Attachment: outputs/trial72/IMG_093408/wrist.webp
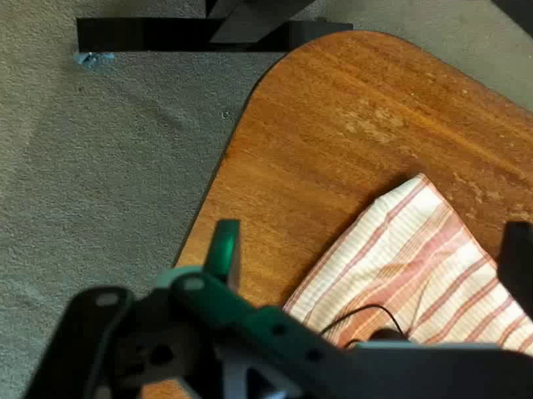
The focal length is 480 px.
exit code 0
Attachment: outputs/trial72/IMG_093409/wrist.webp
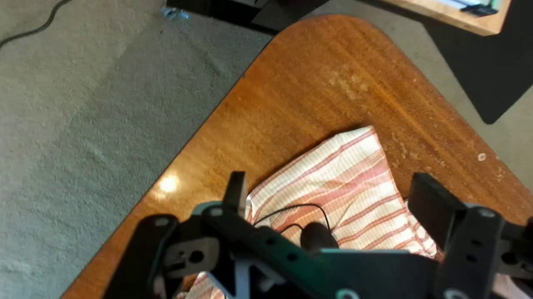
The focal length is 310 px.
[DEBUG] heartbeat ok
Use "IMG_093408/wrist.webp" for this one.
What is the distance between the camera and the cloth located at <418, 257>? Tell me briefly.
20.4 inches from the camera.
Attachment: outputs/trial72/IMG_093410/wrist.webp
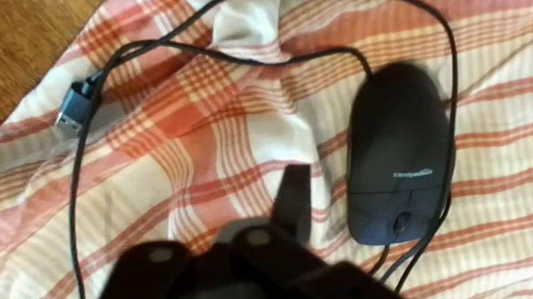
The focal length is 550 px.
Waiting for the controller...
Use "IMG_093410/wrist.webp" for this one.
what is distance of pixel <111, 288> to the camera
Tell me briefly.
Looks like 4.1 inches.
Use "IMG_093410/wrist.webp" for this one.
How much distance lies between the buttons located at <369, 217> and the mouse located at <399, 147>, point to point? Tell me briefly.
The distance is about 1.8 inches.
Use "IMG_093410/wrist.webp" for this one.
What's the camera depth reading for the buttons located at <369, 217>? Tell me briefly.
Maybe 11.7 inches.
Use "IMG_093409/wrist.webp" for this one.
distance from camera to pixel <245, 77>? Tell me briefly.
Roughly 17.0 inches.
